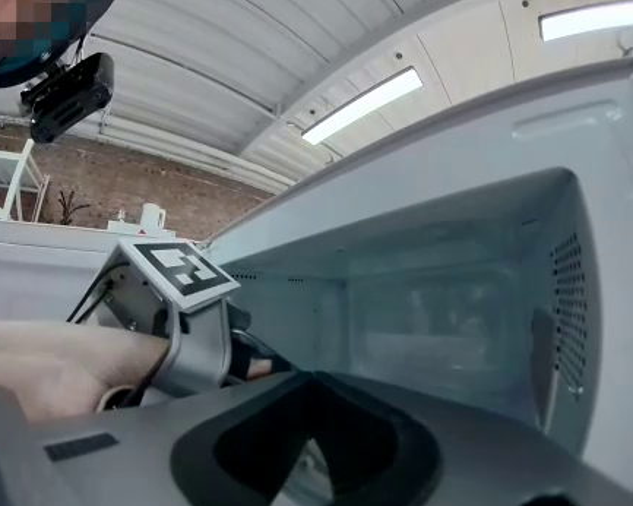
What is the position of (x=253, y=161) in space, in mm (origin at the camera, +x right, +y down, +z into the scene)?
(-778, -1148, 2604)

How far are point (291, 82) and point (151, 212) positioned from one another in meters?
1.513

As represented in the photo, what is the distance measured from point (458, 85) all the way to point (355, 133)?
1.090 metres

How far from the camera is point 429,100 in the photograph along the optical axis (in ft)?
5.520

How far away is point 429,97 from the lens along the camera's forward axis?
1646 millimetres

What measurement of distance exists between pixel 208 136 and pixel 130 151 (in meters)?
0.817

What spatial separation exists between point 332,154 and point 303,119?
660 mm

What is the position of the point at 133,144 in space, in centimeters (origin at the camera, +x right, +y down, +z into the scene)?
(-165.5, -101.9, 156.0)

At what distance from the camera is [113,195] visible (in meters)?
1.527

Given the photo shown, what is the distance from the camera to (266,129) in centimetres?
187.3

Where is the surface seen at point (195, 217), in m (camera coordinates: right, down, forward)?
(-1.237, -0.377, 2.079)

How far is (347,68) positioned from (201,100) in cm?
130.9

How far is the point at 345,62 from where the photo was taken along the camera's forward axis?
1256mm

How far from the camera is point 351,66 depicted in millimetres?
1258

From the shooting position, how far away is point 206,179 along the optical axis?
2219mm

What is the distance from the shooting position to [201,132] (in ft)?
6.704

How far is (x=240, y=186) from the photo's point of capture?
251.6cm
